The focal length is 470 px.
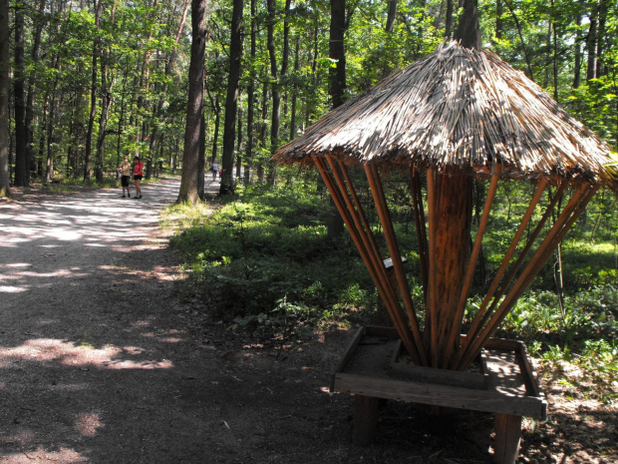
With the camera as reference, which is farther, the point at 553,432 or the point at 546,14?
the point at 546,14

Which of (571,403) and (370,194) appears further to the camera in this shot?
(370,194)

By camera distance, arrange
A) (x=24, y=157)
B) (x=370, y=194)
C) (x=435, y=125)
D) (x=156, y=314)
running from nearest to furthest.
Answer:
(x=435, y=125) → (x=156, y=314) → (x=370, y=194) → (x=24, y=157)

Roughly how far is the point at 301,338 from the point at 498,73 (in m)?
3.93

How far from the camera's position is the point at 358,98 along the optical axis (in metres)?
4.54

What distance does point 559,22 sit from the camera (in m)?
8.43

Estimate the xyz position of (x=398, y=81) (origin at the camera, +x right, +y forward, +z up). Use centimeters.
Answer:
(80, 419, 135)

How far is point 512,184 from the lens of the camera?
26.5ft

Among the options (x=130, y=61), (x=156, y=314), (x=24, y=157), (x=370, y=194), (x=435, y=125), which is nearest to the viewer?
(x=435, y=125)

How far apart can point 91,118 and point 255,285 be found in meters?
21.6

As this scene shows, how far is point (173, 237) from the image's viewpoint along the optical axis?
10.4 m

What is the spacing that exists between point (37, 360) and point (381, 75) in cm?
740

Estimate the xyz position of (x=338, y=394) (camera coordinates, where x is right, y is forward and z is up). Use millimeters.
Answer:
(310, 4930, -1710)

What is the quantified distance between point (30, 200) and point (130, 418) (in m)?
14.9

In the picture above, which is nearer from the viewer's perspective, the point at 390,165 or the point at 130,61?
the point at 390,165

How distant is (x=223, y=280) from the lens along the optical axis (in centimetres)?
675

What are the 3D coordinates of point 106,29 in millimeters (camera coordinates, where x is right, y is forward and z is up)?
(-9962, 23000, 9938)

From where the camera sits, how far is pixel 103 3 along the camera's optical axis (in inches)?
1113

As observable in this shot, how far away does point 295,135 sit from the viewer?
86.8ft

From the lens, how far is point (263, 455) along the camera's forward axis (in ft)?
12.1

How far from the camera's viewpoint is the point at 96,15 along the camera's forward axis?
976 inches

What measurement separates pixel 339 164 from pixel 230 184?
1482cm

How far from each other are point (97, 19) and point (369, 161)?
2638 cm
